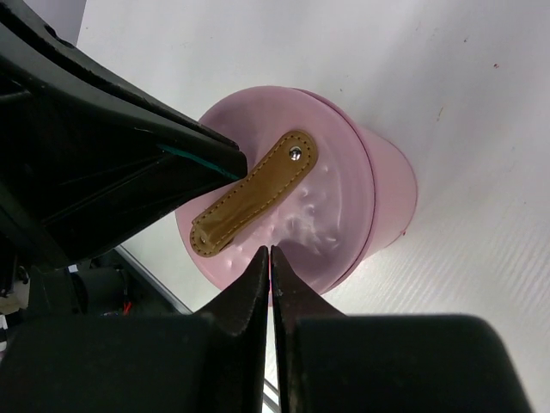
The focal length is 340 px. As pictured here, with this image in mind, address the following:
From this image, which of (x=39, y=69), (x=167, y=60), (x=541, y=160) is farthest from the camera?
(x=167, y=60)

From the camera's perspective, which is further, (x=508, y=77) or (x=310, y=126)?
(x=508, y=77)

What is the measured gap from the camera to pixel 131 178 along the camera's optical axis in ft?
0.396

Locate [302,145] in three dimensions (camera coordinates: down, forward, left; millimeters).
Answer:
(-25, 139, -12)

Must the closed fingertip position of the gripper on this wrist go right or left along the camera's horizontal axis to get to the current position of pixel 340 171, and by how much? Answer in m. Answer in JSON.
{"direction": "right", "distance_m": 0.029}

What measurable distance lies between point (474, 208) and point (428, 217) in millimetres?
33

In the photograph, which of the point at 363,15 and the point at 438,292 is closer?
the point at 438,292

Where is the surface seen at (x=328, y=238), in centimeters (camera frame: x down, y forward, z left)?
(1.3, 13.7, -2.2)

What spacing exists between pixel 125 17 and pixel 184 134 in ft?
1.400

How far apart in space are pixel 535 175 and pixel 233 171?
215mm

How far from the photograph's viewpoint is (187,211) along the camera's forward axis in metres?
0.174

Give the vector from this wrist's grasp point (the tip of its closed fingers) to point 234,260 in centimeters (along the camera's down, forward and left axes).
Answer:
(0.4, 0.8, 1.6)

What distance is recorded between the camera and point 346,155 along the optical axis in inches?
5.35

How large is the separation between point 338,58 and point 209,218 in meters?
0.214

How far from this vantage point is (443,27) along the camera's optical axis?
0.830 feet

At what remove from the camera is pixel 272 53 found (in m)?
0.329

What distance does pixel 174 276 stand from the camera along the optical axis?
414 millimetres

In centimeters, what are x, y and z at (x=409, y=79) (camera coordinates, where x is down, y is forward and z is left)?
(-10.2, 26.7, -10.9)

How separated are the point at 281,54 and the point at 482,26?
0.167 meters

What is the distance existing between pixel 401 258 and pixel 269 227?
170 mm

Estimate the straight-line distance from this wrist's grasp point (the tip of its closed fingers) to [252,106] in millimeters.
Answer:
68

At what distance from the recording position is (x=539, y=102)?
22.5cm

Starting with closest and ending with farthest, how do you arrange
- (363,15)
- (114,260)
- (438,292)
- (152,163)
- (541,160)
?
(152,163) < (541,160) < (438,292) < (363,15) < (114,260)

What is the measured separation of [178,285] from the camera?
412 mm

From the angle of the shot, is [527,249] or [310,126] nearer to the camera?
[310,126]

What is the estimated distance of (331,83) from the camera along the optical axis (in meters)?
0.300

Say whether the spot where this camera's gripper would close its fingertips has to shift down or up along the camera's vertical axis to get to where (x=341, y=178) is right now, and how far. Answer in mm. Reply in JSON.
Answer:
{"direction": "up", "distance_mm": 32}
